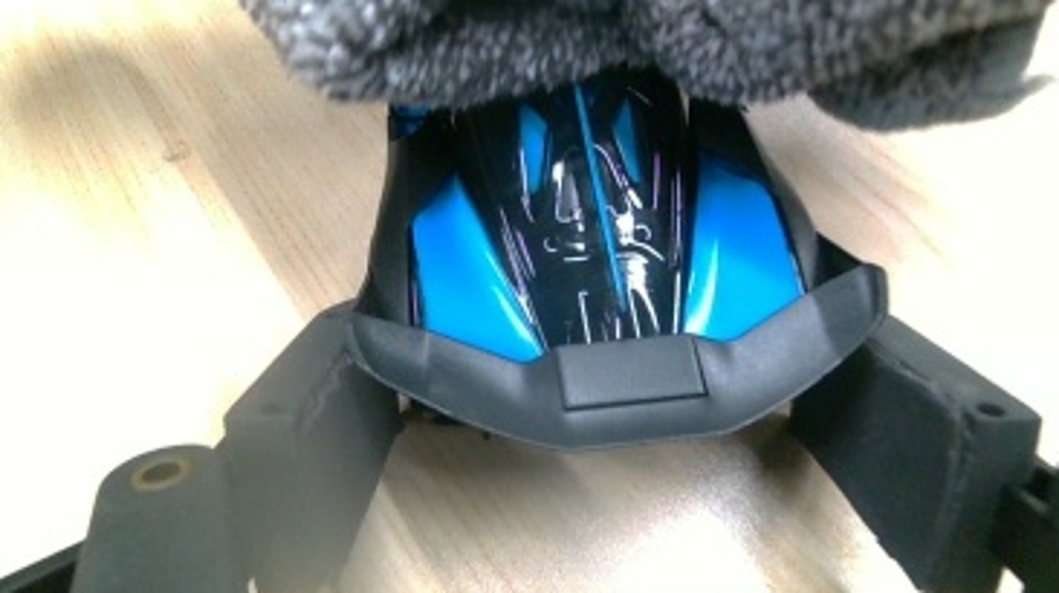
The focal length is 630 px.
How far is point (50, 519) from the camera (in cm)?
9.9
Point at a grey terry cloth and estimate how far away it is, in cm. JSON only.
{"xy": [886, 33], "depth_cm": 6.8}
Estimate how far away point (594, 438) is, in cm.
6.2
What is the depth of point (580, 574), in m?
0.094
